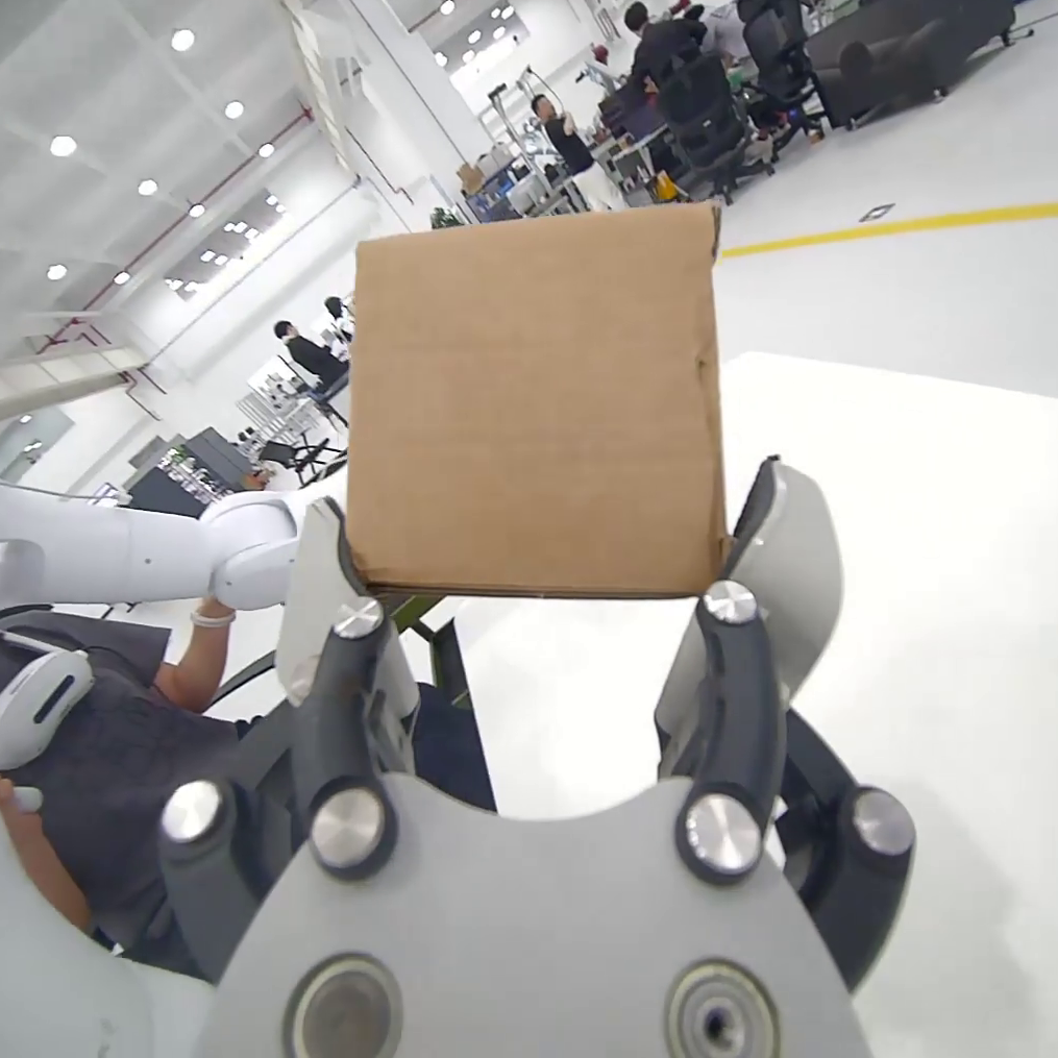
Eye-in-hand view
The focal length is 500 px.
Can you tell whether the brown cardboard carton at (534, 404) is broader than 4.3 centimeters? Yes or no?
yes
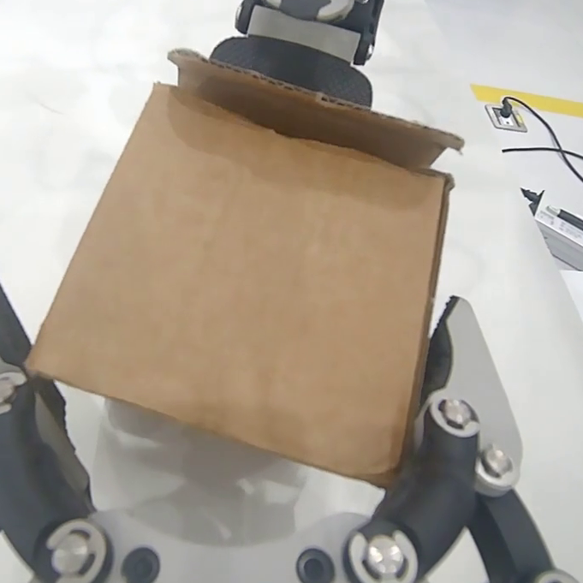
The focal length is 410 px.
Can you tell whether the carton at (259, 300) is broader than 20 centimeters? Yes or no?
no
